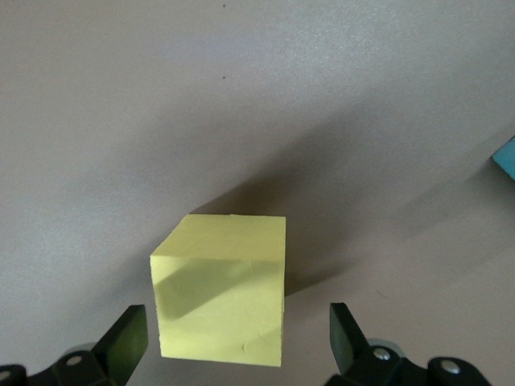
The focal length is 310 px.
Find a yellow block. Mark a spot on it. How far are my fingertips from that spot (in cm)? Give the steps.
Where the fingertips would meet: pixel (238, 307), depth ≈ 16.4 cm
Yellow block: pixel (219, 265), depth ≈ 14.6 cm
Forward = object depth − fingertip depth = 14.6 − 16.4 = -1.8 cm
Right of the fingertips ≈ -0.8 cm
Down from the fingertips ≈ -2.6 cm
Straight-line distance = √(forward² + right² + down²) = √((-1.8)² + (-0.8)² + (-2.6)²) = 3.3 cm
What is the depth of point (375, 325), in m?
0.213
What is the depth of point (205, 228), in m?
0.179
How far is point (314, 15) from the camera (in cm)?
16.3
